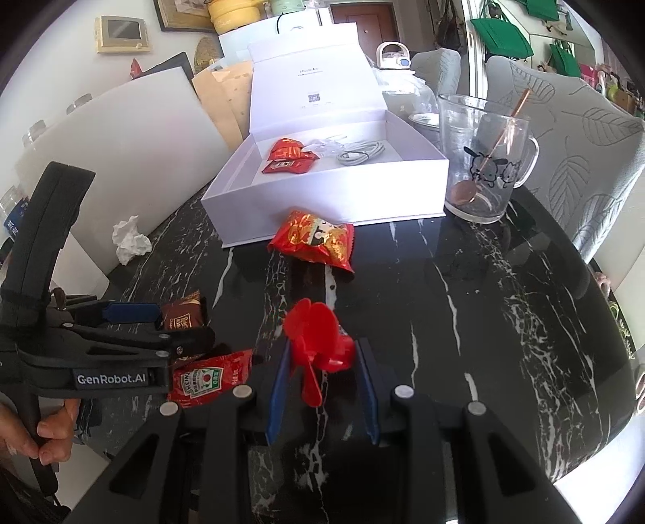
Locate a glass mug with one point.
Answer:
[480,161]

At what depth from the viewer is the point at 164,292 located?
219 mm

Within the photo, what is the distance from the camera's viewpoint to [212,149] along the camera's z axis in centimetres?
37.6

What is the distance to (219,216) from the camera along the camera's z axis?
214 millimetres

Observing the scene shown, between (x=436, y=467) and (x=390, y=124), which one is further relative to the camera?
(x=390, y=124)

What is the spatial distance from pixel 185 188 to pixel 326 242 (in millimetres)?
308

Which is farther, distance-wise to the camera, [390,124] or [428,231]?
[390,124]

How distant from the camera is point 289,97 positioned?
33.8 cm

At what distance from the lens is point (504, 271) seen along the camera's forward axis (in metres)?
0.161

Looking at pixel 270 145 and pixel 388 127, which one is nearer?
pixel 388 127

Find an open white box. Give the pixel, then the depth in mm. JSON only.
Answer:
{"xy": [323, 202], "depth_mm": 206}

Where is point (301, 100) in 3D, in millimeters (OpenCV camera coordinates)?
(-32, -297, 334)

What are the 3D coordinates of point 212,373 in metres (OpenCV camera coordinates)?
(-0.071, 0.062, 0.145)

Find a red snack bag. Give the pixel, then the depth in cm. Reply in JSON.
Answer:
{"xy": [315, 242], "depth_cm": 18.1}

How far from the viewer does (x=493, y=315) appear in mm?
141

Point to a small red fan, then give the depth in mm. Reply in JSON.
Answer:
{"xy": [315, 343], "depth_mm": 111}

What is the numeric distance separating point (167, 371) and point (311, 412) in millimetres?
82

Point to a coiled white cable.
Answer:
(359, 155)

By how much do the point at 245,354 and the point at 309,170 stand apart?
25.8cm

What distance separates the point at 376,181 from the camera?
0.190m

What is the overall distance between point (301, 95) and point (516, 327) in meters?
0.434

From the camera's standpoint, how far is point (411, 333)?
149mm
